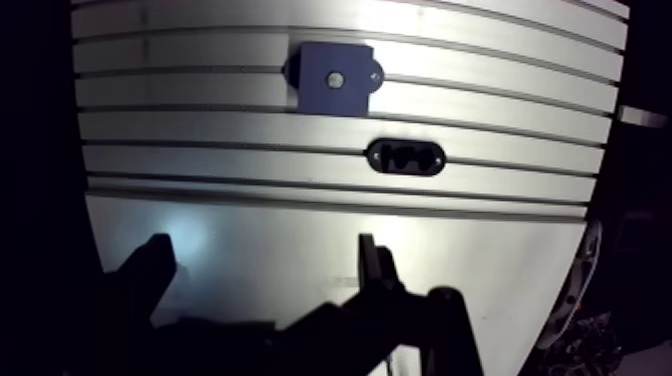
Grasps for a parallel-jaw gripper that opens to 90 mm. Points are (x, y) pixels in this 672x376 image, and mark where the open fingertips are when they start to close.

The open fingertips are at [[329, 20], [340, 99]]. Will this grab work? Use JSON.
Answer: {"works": false, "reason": "finger_hits_object"}

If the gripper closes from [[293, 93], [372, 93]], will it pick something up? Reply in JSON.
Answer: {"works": true}

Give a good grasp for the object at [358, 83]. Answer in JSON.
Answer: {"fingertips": [[294, 73], [375, 79]]}

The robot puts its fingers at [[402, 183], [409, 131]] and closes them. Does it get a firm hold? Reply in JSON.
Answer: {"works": true}

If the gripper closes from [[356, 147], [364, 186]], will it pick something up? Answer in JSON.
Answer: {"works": false, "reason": "misses"}

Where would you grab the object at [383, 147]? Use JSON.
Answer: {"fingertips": [[404, 139], [410, 178]]}

